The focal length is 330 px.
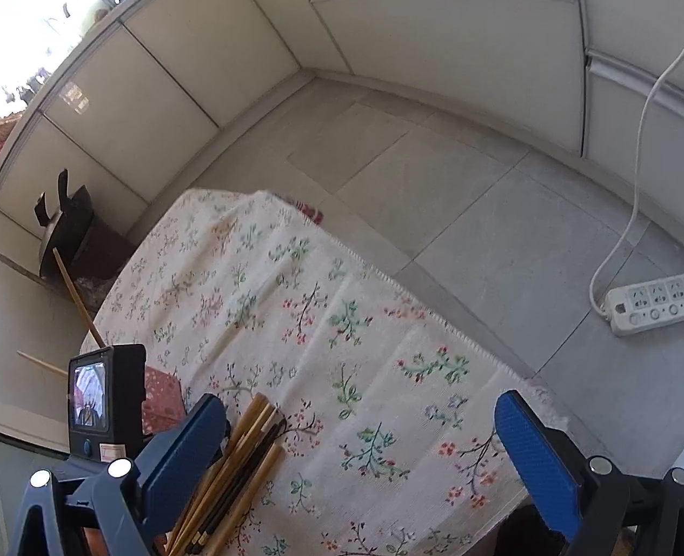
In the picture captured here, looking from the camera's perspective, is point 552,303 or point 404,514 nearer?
point 404,514

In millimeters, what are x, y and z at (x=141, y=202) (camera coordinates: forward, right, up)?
(1136, -802, 314)

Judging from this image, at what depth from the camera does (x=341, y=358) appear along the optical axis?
0.27 meters

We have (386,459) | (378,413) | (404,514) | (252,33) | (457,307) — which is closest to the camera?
(404,514)

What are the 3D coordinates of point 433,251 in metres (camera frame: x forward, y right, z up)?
(0.593, 0.166, 0.050)

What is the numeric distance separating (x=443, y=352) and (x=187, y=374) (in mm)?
290

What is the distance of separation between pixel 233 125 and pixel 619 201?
1280 millimetres

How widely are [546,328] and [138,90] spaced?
134.6 cm

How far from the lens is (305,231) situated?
14.32 inches

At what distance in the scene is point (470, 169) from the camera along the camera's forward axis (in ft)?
2.12

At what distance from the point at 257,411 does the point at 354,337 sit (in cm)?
11.4

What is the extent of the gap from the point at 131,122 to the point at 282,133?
574mm

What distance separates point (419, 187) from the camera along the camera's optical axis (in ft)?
2.23

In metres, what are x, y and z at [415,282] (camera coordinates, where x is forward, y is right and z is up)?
(0.581, 0.130, -0.006)

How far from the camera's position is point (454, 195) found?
0.63 metres

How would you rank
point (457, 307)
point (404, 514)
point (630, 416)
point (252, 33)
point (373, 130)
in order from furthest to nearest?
point (252, 33), point (373, 130), point (457, 307), point (630, 416), point (404, 514)

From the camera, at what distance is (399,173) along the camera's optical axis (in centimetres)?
72.8

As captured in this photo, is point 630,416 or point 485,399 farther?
point 630,416

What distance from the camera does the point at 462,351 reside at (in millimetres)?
237

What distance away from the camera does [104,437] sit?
15.7 cm

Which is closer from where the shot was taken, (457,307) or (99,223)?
(457,307)

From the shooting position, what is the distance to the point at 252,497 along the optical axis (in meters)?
0.24

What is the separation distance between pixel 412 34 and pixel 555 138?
0.36 metres
